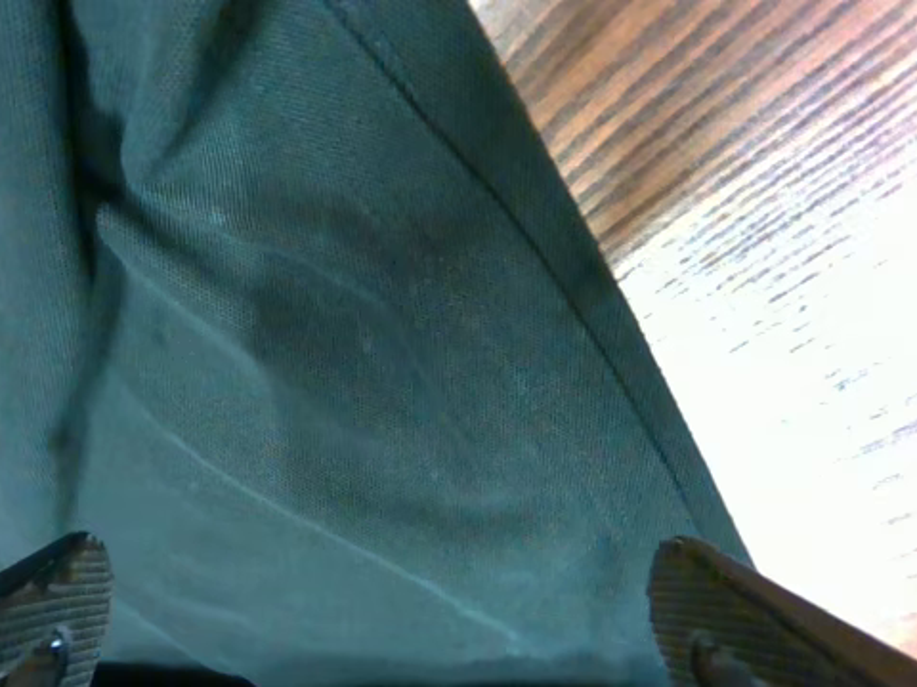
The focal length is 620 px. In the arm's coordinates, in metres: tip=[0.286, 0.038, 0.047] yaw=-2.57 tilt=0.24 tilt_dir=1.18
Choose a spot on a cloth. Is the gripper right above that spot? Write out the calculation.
Cloth: at (346, 323)
Spot straight below the gripper: (428, 363)
Error right in the image ≈ -0.019 m
Error up in the image ≈ 0.009 m
Image right, in the arm's axes = (cos(yaw), sin(yaw)) = (cos(-2.57), sin(-2.57)) = (-0.841, -0.541)
Image up, in the arm's axes = (-sin(yaw), cos(yaw)) = (0.541, -0.841)
Move = error right × image right + error up × image up = -0.019 × (-0.841, -0.541) + 0.009 × (0.541, -0.841) = (0.021, 0.003) m
Target = tip + move = (0.286, 0.038) + (0.021, 0.003) = (0.307, 0.041) m
Distance to move = √(0.021² + 0.003²) = 0.021 m
Lined up (within 0.02 m)? 0.021 ≥ 0.02, so no
